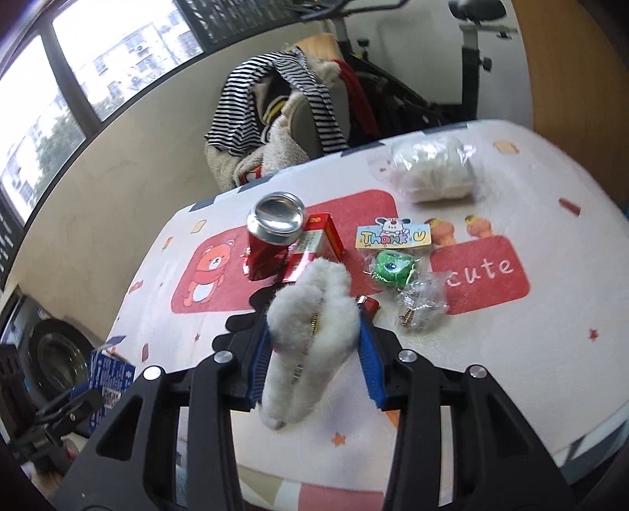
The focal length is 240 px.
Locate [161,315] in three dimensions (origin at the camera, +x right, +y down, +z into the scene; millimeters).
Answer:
(-273, 114, 356)

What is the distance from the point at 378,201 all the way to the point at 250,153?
70.5 centimetres

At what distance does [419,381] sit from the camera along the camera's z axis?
0.065 meters

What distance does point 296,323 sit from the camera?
11.2 centimetres

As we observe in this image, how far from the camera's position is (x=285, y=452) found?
152 mm

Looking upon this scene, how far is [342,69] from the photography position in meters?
0.658

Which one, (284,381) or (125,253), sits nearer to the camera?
(284,381)

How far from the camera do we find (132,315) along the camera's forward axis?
403 mm

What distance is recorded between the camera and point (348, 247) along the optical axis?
0.942 feet

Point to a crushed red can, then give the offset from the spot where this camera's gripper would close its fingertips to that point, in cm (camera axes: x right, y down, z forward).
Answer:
(271,236), offset (-4.1, -5.1, 9.1)

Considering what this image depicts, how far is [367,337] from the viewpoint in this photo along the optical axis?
0.097m

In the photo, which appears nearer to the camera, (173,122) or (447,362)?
(447,362)

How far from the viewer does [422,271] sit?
0.222 meters

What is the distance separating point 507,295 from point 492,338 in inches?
1.74

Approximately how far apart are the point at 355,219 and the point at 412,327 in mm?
174

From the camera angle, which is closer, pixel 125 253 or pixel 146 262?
pixel 146 262

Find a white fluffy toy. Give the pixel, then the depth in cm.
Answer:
(311, 334), 11.2 cm

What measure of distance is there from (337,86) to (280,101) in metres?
0.194

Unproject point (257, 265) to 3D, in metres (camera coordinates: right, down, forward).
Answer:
(-0.058, 0.013, 0.240)

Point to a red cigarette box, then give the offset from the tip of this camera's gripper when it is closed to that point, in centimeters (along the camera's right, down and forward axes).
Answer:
(315,247), offset (-0.1, -4.0, 9.4)
